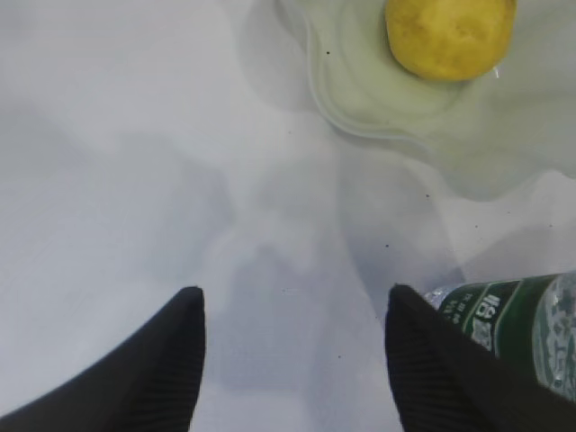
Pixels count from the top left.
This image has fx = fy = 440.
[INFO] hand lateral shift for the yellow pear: 73 mm right
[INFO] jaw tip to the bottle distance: 87 mm
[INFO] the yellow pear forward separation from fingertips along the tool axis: 132 mm
